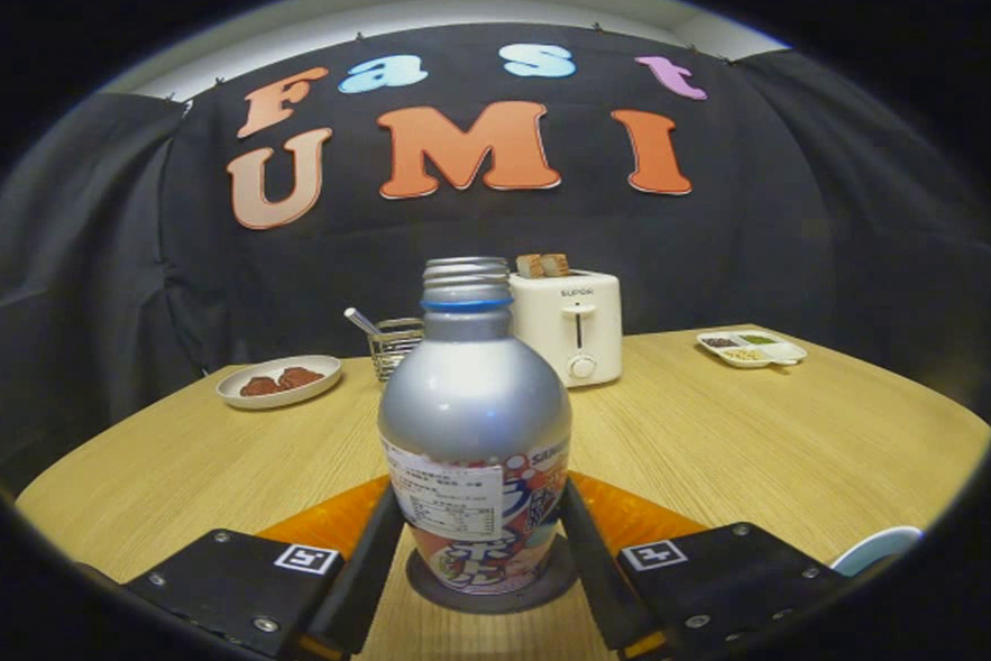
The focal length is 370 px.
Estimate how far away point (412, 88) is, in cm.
56.1
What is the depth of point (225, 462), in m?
0.276
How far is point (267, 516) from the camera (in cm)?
20.4
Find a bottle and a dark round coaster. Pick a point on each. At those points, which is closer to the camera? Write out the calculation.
Bottle: at (477, 398), depth ≈ 9.6 cm
Dark round coaster: at (502, 606), depth ≈ 12.4 cm
Depths: 9.6 < 12.4
Closer to the camera: bottle
